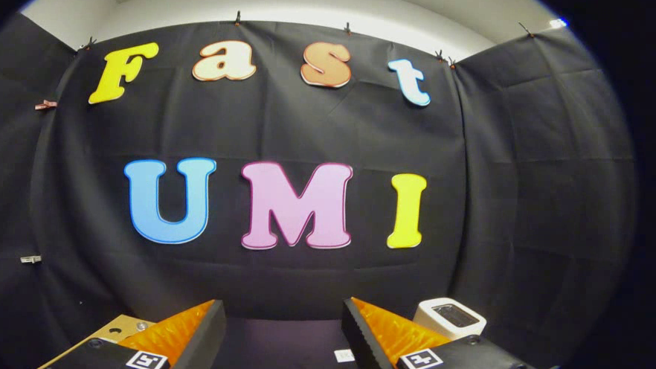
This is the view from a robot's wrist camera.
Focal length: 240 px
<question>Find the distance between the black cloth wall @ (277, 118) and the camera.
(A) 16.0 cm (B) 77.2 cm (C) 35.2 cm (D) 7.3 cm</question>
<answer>(B)</answer>
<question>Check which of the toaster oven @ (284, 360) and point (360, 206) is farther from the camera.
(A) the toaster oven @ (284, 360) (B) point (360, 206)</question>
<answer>(B)</answer>
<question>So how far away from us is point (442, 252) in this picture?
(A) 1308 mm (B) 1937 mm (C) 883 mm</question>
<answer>(C)</answer>
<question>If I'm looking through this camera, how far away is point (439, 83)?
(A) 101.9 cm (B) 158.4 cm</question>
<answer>(A)</answer>
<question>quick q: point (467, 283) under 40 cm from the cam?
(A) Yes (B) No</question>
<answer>(B)</answer>
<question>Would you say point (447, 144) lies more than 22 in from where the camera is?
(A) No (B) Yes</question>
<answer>(B)</answer>
